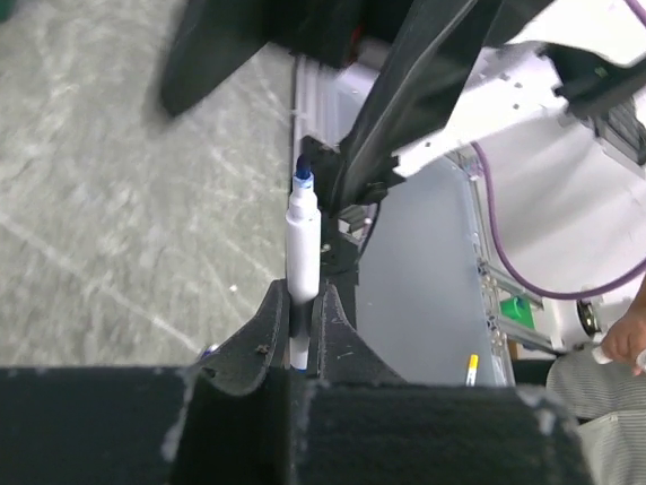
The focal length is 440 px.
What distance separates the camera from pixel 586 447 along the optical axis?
0.89 meters

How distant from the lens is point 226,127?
1.889 feet

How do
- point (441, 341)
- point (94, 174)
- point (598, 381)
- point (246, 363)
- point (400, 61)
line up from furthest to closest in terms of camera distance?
point (598, 381)
point (441, 341)
point (94, 174)
point (400, 61)
point (246, 363)

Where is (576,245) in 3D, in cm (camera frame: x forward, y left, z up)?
(164.9, -95.8, -1.2)

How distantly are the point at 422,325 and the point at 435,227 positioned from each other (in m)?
0.23

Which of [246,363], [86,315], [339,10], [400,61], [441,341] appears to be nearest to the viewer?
[246,363]

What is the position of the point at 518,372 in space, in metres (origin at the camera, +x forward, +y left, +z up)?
(1.078, -0.482, -0.319)

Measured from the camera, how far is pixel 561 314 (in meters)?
1.05

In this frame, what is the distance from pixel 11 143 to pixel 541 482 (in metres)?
0.47

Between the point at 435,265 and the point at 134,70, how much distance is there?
584mm

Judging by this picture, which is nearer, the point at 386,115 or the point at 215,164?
the point at 386,115

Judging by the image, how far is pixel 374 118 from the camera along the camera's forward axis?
12.0 cm

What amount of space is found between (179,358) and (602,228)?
160.3cm

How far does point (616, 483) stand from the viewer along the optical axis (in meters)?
0.86

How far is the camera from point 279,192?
1.973 ft

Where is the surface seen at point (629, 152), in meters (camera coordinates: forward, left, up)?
(0.761, -0.537, 0.159)

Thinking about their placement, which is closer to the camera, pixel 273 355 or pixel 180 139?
pixel 273 355

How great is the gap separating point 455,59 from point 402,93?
0.04 m

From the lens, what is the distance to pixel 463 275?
891 millimetres

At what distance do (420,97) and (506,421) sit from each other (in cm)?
13.4

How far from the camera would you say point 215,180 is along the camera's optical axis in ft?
1.75

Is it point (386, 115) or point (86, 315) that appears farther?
point (86, 315)

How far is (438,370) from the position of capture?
28.27 inches
